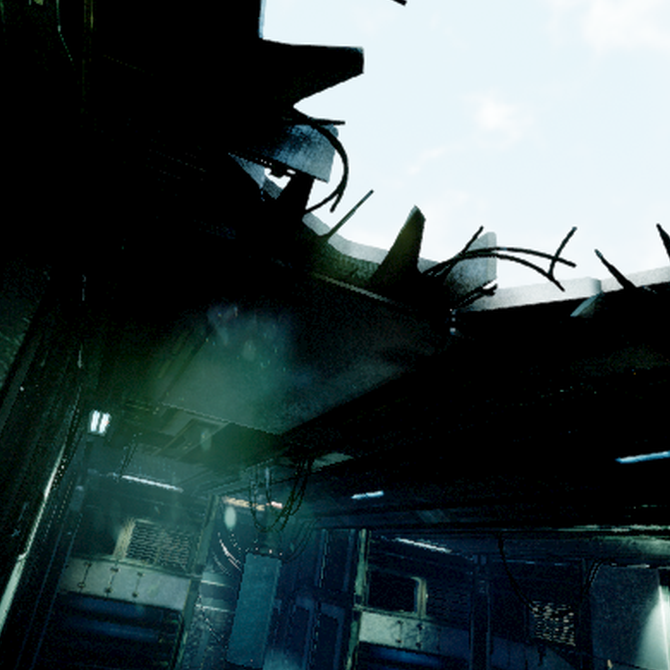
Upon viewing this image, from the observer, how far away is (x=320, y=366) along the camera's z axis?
4.05 metres

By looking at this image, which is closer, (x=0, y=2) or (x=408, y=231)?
(x=0, y=2)

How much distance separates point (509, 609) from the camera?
1377cm

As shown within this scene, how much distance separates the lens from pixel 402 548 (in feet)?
46.5

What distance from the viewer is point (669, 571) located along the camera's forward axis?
10.4 meters

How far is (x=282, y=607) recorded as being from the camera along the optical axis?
16.0 meters

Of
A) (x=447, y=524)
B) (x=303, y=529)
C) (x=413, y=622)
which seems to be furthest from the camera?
(x=303, y=529)

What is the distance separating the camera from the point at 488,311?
3119 millimetres

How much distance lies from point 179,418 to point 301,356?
2.96 metres

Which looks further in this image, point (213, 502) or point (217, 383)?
point (213, 502)

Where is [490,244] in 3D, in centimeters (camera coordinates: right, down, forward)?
(79, -47, 283)

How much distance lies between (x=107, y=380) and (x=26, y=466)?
6.21 ft

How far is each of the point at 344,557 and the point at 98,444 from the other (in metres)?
7.37

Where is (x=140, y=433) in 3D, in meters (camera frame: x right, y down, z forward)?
(-2.63, 1.32, 7.33)

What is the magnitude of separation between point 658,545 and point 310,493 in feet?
23.1

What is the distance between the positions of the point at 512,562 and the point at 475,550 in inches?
39.2

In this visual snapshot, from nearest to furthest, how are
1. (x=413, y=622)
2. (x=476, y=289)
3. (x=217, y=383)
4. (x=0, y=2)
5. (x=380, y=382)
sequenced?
(x=0, y=2) → (x=476, y=289) → (x=380, y=382) → (x=217, y=383) → (x=413, y=622)

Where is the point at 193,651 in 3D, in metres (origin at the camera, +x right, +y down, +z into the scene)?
(-3.71, 8.16, 14.63)

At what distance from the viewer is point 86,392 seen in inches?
229

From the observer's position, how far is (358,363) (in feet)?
12.7

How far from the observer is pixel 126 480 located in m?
11.9

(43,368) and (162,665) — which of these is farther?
(162,665)

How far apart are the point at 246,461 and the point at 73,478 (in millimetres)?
5196
